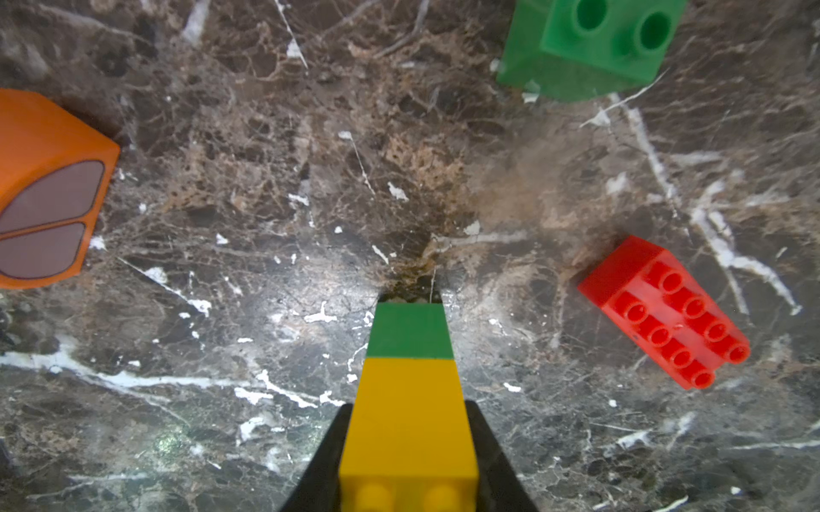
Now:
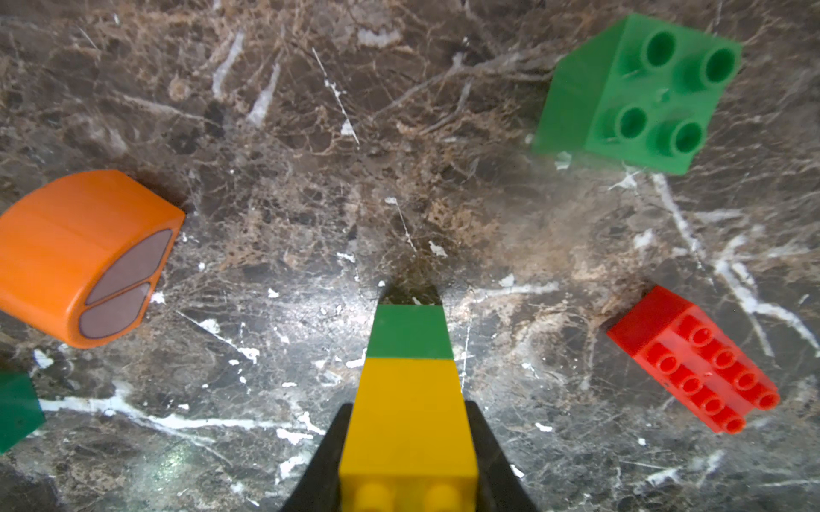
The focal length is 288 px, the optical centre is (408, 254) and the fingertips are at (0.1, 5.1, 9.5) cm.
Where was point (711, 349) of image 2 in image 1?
[681, 297]
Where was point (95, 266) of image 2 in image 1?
[0, 188]
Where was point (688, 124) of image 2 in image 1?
[654, 14]
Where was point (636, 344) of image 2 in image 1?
[605, 295]
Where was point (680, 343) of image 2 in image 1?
[650, 291]
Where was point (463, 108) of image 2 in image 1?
[421, 27]
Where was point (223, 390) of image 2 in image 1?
[175, 345]
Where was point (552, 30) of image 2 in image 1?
out of view
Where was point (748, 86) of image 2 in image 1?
[732, 8]
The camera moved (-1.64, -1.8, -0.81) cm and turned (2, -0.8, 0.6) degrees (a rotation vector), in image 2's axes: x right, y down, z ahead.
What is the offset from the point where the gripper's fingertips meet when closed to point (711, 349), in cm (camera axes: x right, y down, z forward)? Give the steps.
Match in image 1: (681, 297)
Lens distortion: small, but non-square pixels can throw off triangulation
Depth: about 12.2 cm
Right of the camera: about 12.9 cm
Down from the camera: about 3.8 cm
From the fingertips = (right, down, depth) - fingertips = (12.9, 3.8, 12.2) - (0.1, 5.1, 9.5) = (12.8, -1.3, 2.7) cm
If I closed now, would that point be between the fingertips? no
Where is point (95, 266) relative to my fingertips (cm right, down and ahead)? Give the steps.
Match in image 1: (0, 188)
Lens distortion: small
Corrected for the turn = (0, 188) rotated by (-2, 0.8, -0.6) degrees = (14, 204)
Parallax in x = 14 - 95 = -81 px
Pixels from centre = 14 - 408 = -394 px
Depth = (focal length * move right - pixels from centre * move ahead) / parallax = (288 * (-1.64) - (-394) * (-0.81)) / (-81) = (-472.32 - 319.14) / (-81) = -791.46 / (-81) = 9.8 cm
Right of the camera = (x - centre x) * depth / focal length = (95 - 408) * 9.8 / 288 = -10.7 cm
Down from the camera = (y - centre y) * depth / focal length = (266 - 254) * 9.8 / 288 = 0.4 cm
From the fingertips = (right, down, depth) - fingertips = (-10.7, 0.4, 9.8) - (0.1, 5.1, 9.5) = (-10.8, -4.7, 0.3) cm
If I closed now, would that point be between the fingertips? no
